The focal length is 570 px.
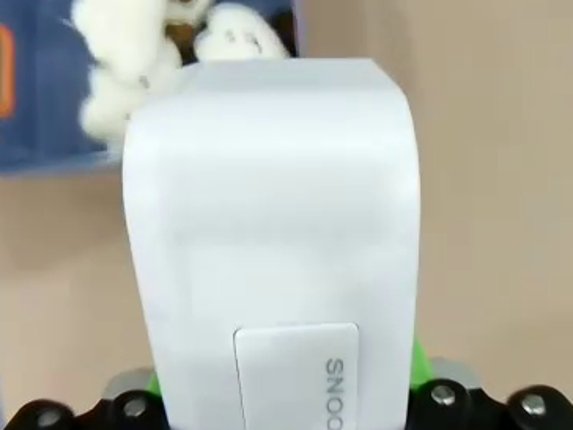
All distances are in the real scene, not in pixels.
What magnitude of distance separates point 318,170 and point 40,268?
494 mm

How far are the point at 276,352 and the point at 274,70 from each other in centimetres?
5.0

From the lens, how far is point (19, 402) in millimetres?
521

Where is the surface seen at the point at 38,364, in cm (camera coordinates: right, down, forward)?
(-24.4, 15.0, 51.6)

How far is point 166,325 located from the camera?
9.5 centimetres

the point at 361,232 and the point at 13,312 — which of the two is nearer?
the point at 361,232

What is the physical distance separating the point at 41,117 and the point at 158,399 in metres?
0.46

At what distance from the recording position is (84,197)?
1.641 feet

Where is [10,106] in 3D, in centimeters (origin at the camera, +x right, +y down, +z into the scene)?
(-24.6, -9.3, 46.0)

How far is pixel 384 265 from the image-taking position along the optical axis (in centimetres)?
9.0

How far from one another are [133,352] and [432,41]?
0.37 metres

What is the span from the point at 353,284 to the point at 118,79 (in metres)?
0.38

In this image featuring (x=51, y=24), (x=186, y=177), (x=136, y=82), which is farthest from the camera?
(x=51, y=24)

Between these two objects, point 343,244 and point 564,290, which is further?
point 564,290

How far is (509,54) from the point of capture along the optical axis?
0.43 m

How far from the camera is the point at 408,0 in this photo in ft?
1.46

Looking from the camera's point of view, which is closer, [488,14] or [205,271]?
[205,271]

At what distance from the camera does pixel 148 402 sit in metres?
0.11

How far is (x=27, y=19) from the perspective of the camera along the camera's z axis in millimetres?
482

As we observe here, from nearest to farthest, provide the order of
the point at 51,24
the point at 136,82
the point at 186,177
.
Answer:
the point at 186,177, the point at 136,82, the point at 51,24

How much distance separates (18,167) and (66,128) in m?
0.08

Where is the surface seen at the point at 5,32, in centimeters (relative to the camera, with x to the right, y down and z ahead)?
(-25.5, -16.1, 45.4)

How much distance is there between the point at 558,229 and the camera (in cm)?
42.5
